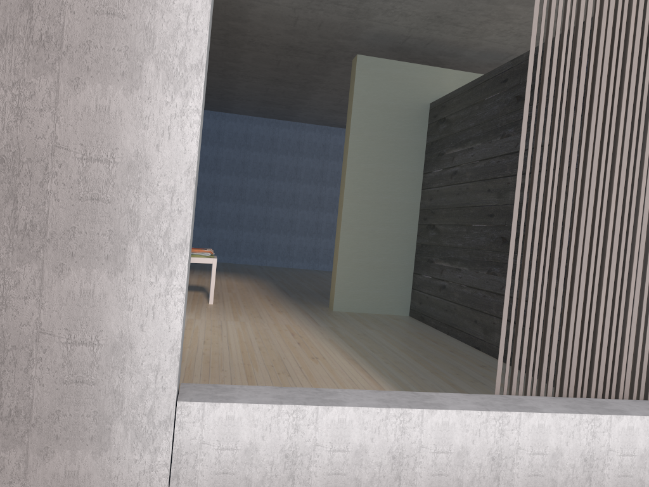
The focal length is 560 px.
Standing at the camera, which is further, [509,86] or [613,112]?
[509,86]

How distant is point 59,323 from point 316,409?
0.76m

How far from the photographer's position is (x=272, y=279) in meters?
8.16

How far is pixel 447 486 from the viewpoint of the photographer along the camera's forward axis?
69.6 inches

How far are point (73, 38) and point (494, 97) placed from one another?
11.4 ft

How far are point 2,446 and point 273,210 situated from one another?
30.2 ft

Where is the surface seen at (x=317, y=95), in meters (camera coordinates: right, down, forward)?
(-0.10, -2.20, 8.36)

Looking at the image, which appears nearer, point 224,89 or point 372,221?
point 372,221

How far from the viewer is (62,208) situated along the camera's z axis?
1.51m

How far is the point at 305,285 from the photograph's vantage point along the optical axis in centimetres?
779

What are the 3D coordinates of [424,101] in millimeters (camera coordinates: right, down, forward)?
(1004, -1416, 5617)

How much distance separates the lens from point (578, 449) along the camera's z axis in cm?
185

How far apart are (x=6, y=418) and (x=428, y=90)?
16.2 feet

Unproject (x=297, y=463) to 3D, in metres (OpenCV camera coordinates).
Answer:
(-0.08, 0.65, 1.67)

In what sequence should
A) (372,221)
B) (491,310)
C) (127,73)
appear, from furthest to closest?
(372,221) > (491,310) > (127,73)

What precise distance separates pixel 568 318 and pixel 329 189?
887 cm

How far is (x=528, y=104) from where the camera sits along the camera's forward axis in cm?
199

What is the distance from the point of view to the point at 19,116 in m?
1.48

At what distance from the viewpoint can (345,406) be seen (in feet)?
5.55

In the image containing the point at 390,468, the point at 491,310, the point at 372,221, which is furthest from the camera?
the point at 372,221

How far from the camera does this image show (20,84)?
147 centimetres

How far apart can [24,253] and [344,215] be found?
13.6 feet
